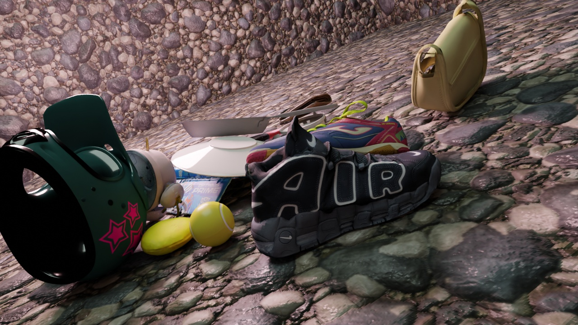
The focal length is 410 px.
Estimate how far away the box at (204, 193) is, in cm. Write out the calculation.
Edge pixels: (174, 167), (243, 178)
Actual size ≈ 14.2 cm
Apparent size = sqrt((243 - 174)^2 + (178 - 167)^2) = 70 px
Depth = focal length * actual size / apparent size = 410 * 14.2 / 70 = 83.2 cm
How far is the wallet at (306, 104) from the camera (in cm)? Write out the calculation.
Edge pixels: (280, 120), (330, 95)
Actual size ≈ 12.9 cm
Apparent size = sqrt((330 - 280)^2 + (120 - 95)^2) = 56 px
Depth = focal length * actual size / apparent size = 410 * 12.9 / 56 = 94.4 cm
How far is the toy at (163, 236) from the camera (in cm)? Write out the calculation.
Edge pixels: (141, 244), (190, 229)
Actual size ≈ 8.3 cm
Apparent size = sqrt((190 - 141)^2 + (244 - 229)^2) = 51 px
Depth = focal length * actual size / apparent size = 410 * 8.3 / 51 = 66.7 cm
